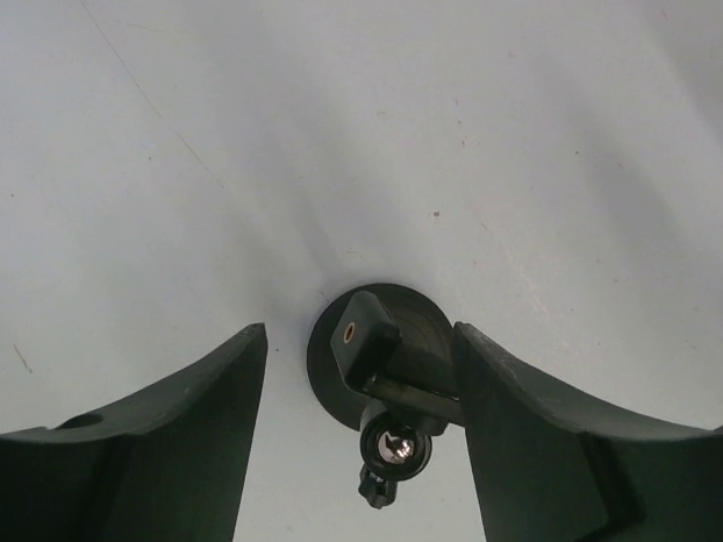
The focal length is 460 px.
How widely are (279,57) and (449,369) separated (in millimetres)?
290

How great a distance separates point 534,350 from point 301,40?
0.977ft

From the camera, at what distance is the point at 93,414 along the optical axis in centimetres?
8.3

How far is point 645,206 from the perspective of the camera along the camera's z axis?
0.342 meters

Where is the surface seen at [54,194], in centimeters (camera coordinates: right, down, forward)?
(-24.2, -6.0, 35.6)

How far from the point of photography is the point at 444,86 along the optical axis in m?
0.346

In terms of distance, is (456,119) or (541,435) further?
(456,119)

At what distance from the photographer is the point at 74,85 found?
355 mm

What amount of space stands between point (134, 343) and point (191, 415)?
0.301m

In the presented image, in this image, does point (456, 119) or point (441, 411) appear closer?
point (441, 411)

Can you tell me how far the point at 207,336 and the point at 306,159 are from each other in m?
0.156

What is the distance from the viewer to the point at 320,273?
1.145 ft

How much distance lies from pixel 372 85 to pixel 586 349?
260mm

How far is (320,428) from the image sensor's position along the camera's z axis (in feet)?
1.146

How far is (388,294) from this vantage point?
33.8 centimetres

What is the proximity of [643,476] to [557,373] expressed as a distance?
1.070 ft

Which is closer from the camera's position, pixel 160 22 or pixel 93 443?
pixel 93 443

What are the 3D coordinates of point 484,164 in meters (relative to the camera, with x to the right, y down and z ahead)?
(0.094, -0.081, 0.345)

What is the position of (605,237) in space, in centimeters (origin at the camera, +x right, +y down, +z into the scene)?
(18.6, -2.5, 34.3)

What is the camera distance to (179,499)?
85 millimetres

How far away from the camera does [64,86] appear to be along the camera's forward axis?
0.355 m

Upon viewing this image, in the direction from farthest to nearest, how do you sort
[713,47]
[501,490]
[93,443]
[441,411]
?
[713,47] → [441,411] → [501,490] → [93,443]

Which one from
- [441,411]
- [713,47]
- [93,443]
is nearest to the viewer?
[93,443]
